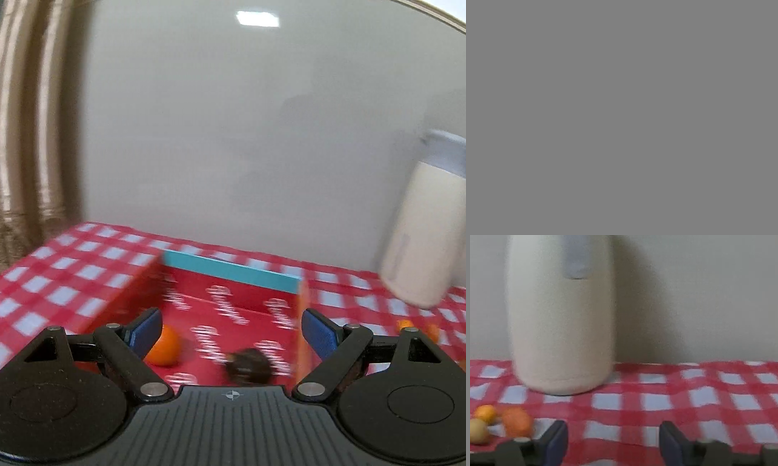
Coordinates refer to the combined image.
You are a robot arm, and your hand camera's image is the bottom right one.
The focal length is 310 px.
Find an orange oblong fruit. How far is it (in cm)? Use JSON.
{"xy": [517, 419], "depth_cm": 27.6}
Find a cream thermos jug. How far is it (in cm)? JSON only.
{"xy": [563, 305], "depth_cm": 31.9}
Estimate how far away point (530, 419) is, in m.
0.283
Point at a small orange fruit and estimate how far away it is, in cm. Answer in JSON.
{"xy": [484, 413], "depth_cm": 29.2}
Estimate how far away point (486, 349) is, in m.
0.501
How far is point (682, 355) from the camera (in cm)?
48.3
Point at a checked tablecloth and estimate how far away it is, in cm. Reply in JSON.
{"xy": [768, 404], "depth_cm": 33.4}
